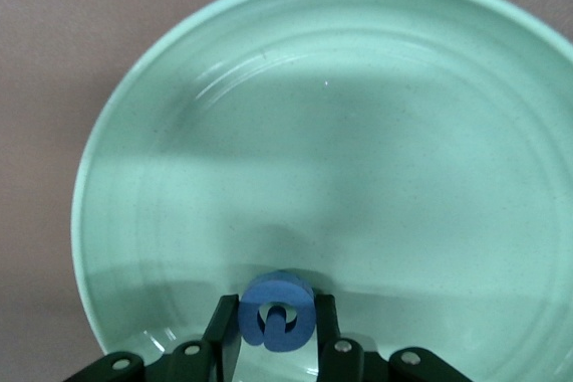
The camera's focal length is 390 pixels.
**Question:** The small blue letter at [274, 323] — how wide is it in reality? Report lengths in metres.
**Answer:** I'd say 0.029 m.

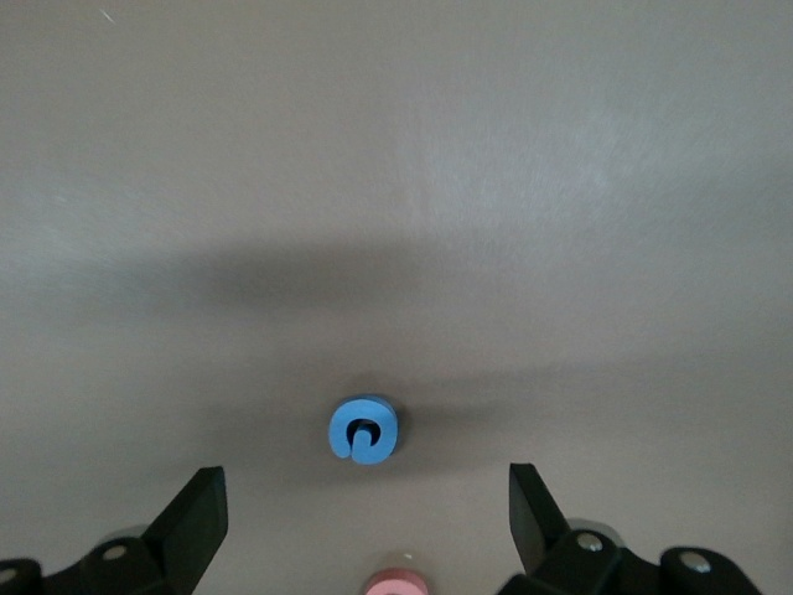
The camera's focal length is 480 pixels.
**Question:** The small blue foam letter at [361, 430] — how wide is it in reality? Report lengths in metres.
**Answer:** I'd say 0.031 m.

